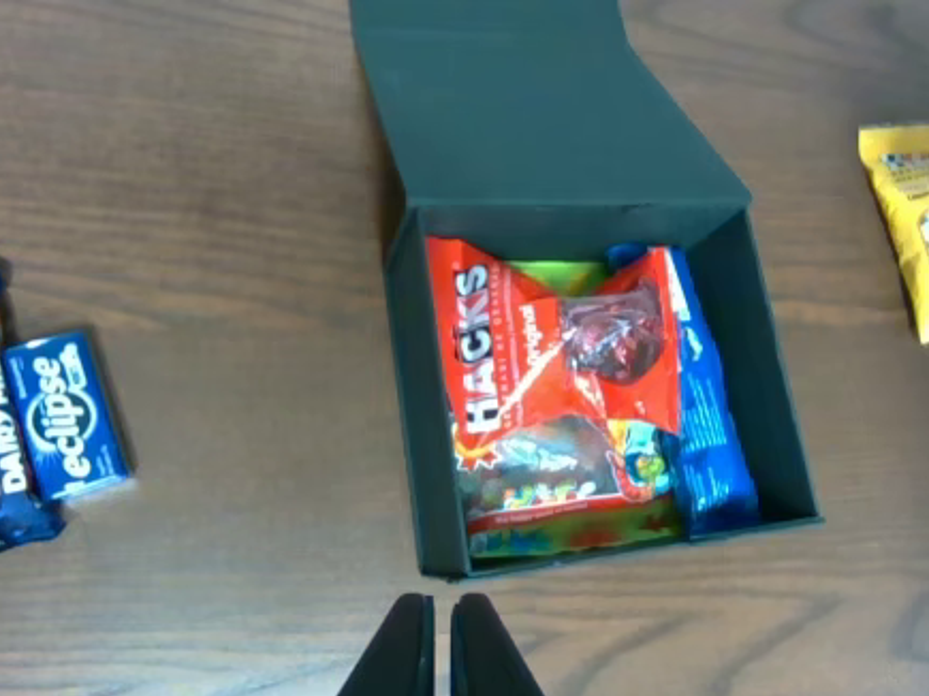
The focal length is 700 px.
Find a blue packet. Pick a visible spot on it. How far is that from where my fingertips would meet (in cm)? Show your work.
Where the fingertips would meet: at (431, 629), depth ~ 9.5 cm
Blue packet: at (80, 466), depth ~ 33.1 cm
Ahead = object depth - fingertip depth = 33.1 - 9.5 = 23.6 cm
Right of the fingertips ~ -17.1 cm
Down from the fingertips ~ 0.6 cm
Straight-line distance = sqrt(ahead**2 + right**2 + down**2) = sqrt(23.6**2 + (-17.1)**2 + 0.6**2) = 29.2 cm
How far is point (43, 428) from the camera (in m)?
0.331
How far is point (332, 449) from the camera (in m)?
0.385
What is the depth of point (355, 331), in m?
0.404
